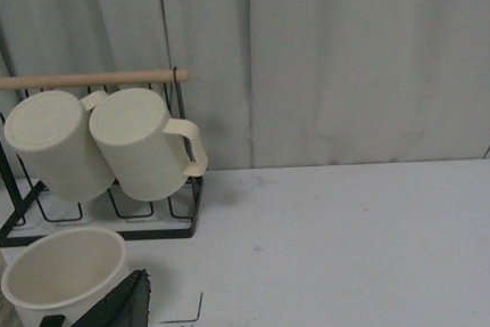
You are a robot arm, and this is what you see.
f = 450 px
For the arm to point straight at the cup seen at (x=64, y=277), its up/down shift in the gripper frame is 21.7 cm down.
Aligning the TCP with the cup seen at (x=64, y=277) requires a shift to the left.
